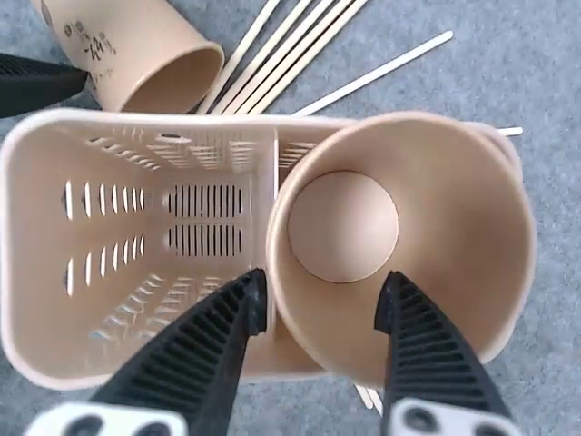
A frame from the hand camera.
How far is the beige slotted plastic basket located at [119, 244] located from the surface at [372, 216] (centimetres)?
Somewhere around 13.0cm.
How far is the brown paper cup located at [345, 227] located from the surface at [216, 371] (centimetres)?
Somewhere around 12.3cm.
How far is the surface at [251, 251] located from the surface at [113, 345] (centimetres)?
Somewhere around 13.9cm.
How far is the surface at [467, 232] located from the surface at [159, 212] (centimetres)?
Somewhere around 19.4cm.
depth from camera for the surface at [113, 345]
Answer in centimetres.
Somewhere near 15.6cm.
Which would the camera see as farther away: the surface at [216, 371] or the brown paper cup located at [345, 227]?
My answer is the brown paper cup located at [345, 227].
